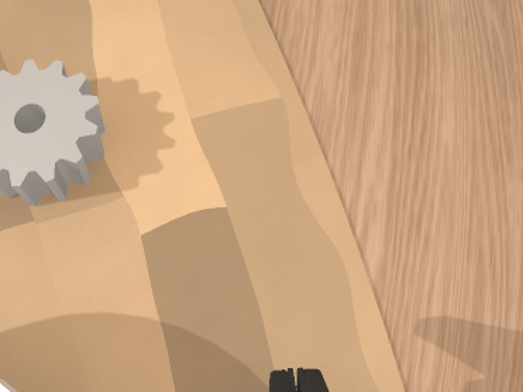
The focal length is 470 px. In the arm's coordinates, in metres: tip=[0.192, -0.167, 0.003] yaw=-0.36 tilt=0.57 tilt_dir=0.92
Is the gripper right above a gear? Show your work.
Gear: pixel (40, 147)
Going straight down, the gripper lands at: (249, 366)
Gap right in the picture ~ -0.067 m
Gap up in the picture ~ 0.065 m
Picture right, in the arm's axes = (cos(yaw), sin(yaw)) = (cos(-0.36), sin(-0.36)) = (0.936, -0.352)
Picture up, in the arm's axes = (-sin(yaw), cos(yaw)) = (0.352, 0.936)
Move = gap right * picture right + gap up * picture up = -0.067 * (0.936, -0.352) + 0.065 * (0.352, 0.936) = (-0.040, 0.084) m
Target = tip + move = (0.192, -0.167) + (-0.040, 0.084) = (0.152, -0.083) m
Length of the move = sqrt((-0.040)**2 + 0.084**2) = 0.093 m
Lined up (within 0.02 m)? 0.093 >= 0.02, so no
